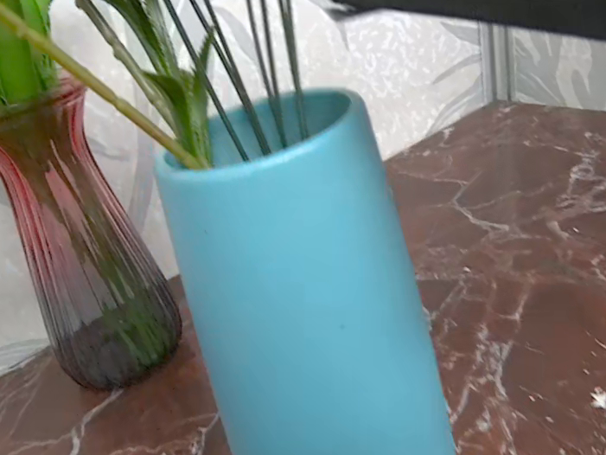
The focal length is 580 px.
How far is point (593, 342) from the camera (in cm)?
38.8
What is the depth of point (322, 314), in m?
0.184
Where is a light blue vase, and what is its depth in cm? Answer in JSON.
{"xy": [301, 291], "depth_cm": 18.0}
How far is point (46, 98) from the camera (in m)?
0.372
